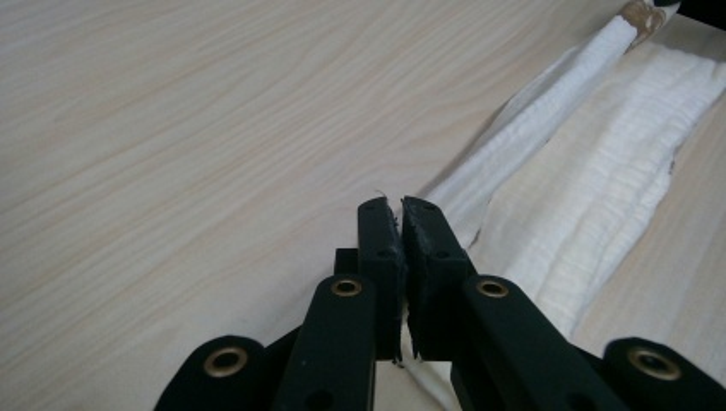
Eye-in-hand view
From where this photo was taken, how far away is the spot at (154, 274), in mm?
~169 millimeters
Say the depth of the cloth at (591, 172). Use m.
~0.208 meters
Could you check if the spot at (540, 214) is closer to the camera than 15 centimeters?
nope
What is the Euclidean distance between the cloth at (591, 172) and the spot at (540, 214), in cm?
~4.7 centimeters
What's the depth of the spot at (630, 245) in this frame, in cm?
~18.2 centimeters
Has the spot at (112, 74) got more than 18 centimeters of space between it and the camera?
yep
